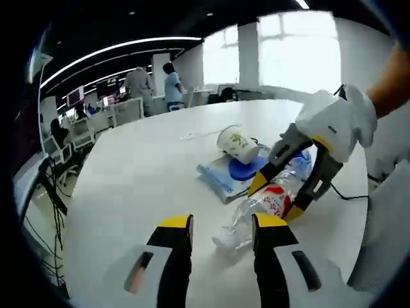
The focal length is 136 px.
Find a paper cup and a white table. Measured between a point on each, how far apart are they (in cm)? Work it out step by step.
Paper cup: at (237, 144), depth ≈ 28.9 cm
White table: at (141, 173), depth ≈ 30.8 cm
Gap across the image ≈ 24.9 cm
Depth gap = 30.8 - 28.9 = 1.9 cm
Distance = √(gap across the image² + depth gap²) = √(24.9² + 1.9²) = 25.0 cm
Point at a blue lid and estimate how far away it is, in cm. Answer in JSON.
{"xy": [246, 170], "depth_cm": 29.6}
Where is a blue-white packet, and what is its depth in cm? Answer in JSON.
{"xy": [221, 181], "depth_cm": 27.3}
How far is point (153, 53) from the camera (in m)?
3.859
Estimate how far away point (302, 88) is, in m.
1.933
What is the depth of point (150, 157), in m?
0.376
